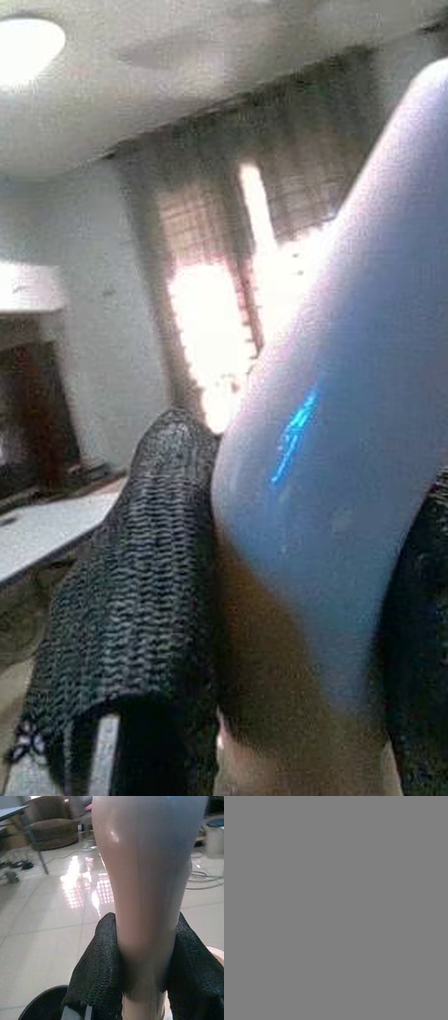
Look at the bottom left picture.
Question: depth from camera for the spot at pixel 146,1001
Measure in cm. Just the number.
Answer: 7.8

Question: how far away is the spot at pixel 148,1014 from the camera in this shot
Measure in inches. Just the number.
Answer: 3.4

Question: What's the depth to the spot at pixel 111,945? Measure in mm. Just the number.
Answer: 67

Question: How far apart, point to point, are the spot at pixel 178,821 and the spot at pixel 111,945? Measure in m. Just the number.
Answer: 0.046

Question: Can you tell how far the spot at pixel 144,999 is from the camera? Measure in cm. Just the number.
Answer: 7.7

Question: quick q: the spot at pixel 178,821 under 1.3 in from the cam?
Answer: nope

